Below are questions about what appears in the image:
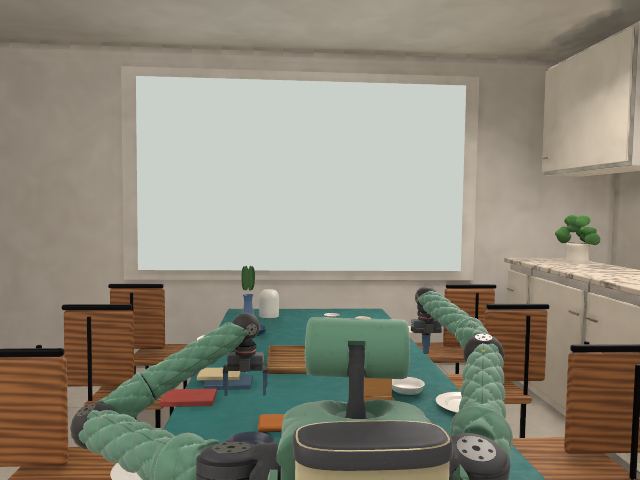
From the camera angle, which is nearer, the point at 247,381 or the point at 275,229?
the point at 247,381

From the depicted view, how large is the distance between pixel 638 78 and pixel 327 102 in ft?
8.50

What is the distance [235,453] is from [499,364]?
0.78m

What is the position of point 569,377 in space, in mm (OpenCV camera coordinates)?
(1146, 632, 2382)

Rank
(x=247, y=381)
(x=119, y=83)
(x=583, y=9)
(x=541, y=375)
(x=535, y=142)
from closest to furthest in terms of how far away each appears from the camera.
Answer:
1. (x=247, y=381)
2. (x=541, y=375)
3. (x=583, y=9)
4. (x=119, y=83)
5. (x=535, y=142)

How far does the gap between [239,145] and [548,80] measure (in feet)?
9.67

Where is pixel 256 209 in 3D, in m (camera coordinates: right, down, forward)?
(-0.621, -0.298, 5.069)

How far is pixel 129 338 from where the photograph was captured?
10.529 feet

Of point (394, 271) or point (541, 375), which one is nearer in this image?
point (541, 375)

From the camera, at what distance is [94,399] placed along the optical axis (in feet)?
10.06

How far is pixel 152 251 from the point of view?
5.03m

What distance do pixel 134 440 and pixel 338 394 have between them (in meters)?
1.33

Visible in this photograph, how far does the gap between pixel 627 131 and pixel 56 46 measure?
195.81 inches

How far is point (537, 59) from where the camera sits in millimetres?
5256

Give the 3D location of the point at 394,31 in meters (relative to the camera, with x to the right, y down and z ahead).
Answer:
(0.643, -1.798, 4.471)

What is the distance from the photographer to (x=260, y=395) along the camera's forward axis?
7.686 ft

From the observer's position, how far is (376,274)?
5.25 m

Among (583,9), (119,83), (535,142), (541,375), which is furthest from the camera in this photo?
(535,142)

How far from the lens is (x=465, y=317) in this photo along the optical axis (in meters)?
1.70

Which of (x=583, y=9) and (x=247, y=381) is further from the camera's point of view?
(x=583, y=9)

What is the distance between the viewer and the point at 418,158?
514.8 centimetres

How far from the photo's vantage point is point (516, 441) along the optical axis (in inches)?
101.59

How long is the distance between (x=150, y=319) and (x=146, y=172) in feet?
5.26
